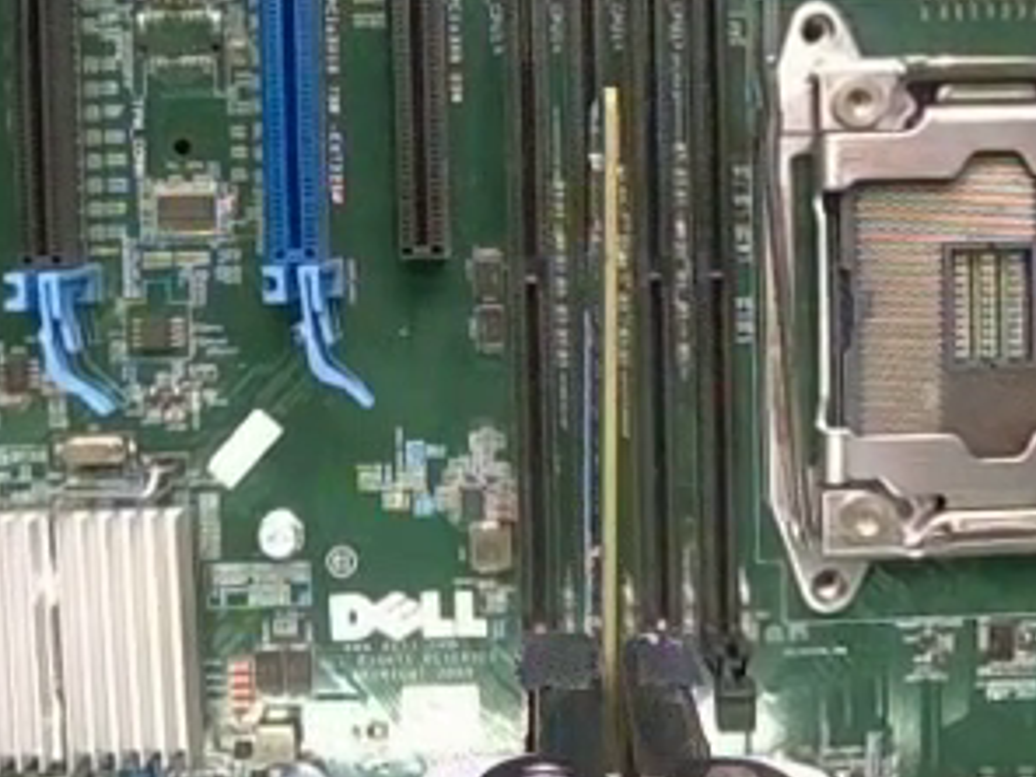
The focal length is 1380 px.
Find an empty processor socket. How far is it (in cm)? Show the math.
Location: (988, 278)
Edges: (983, 59), (988, 556)
Apparent size = sqrt((988 - 983)^2 + (556 - 59)^2) = 497 px
Actual size: about 8.4 cm
Depth = focal length * actual size / apparent size = 1380 * 8.4 / 497 = 23.3 cm
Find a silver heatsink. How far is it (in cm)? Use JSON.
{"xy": [50, 635], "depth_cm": 22.7}
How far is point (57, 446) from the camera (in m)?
0.232
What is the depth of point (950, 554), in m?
0.237
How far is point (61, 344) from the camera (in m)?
0.221
